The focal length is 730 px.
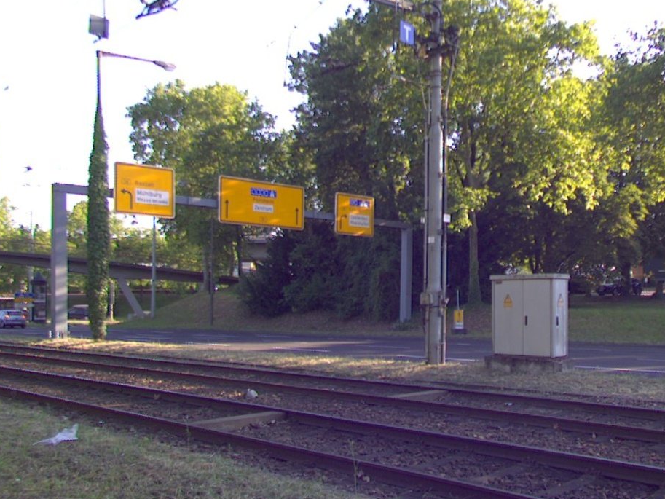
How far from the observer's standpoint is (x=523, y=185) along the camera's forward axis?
132 feet

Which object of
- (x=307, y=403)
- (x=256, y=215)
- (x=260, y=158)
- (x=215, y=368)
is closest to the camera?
(x=307, y=403)

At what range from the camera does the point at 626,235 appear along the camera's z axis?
40433 millimetres

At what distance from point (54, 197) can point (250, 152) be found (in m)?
22.9

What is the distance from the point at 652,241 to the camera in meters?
51.9

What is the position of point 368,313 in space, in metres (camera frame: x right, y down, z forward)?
(2.23, 3.79, 43.81)

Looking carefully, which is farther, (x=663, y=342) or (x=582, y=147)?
(x=582, y=147)

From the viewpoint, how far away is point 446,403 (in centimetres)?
1109

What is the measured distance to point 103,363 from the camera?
67.3 feet

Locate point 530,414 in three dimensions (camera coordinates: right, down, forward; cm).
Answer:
(278, 225, 986)

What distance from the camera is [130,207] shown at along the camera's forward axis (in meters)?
30.3

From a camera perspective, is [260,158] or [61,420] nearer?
[61,420]

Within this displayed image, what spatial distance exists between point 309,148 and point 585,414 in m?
40.6

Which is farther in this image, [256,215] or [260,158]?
[260,158]

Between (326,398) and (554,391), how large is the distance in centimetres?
367

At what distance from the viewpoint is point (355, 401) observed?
1127 cm

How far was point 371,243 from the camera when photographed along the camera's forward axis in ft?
147

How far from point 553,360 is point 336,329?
3214 centimetres

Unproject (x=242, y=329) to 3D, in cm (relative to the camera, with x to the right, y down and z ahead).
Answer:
(-608, 539, 5111)

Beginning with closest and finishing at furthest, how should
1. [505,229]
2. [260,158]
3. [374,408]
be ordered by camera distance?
[374,408]
[505,229]
[260,158]

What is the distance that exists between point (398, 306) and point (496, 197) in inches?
363

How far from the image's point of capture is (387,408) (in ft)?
34.7

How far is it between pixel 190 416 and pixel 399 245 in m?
35.8
